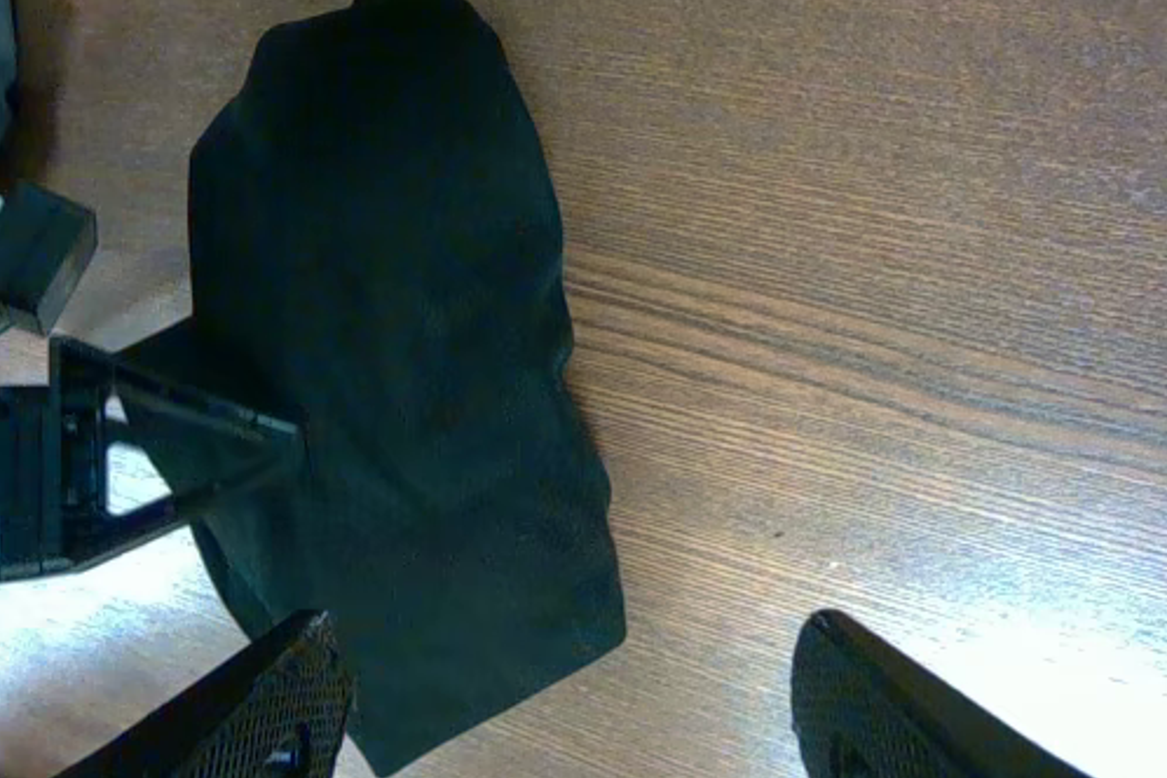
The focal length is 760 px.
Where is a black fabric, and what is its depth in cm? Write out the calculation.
Pixel: (376, 326)
Edge pixels: (260, 45), (502, 708)
Span in pixels = sqrt((502 - 260)^2 + (708 - 45)^2) = 706 px
True span: about 25.8 cm
Depth = focal length * true span / span in pixels = 760 * 25.8 / 706 = 27.8 cm
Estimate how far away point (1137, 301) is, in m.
0.25
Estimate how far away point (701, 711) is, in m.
0.30
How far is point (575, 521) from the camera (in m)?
0.29
